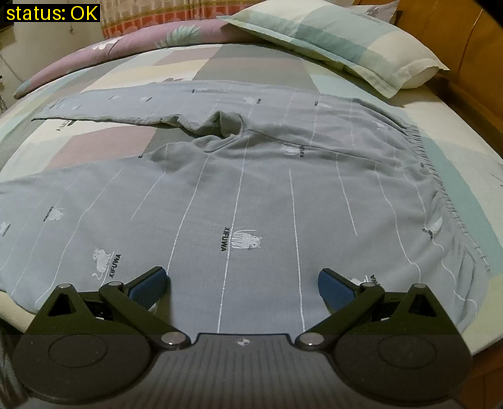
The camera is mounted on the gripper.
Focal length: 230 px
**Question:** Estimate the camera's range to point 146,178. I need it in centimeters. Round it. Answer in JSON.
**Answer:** {"value_cm": 20}

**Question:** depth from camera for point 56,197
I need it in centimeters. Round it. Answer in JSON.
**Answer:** {"value_cm": 19}

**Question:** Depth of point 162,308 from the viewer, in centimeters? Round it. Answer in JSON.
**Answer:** {"value_cm": 13}

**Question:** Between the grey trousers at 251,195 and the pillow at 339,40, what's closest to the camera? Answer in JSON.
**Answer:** {"value": "grey trousers"}

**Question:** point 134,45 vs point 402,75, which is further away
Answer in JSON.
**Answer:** {"value": "point 134,45"}

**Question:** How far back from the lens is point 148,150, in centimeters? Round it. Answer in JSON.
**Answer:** {"value_cm": 24}

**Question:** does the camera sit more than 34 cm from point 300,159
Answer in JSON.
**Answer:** {"value": false}

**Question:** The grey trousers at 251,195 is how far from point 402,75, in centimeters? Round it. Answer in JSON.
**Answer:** {"value_cm": 44}

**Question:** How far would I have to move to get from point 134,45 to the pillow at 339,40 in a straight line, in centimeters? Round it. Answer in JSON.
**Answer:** {"value_cm": 79}

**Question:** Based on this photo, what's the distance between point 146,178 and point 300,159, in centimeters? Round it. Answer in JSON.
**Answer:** {"value_cm": 15}

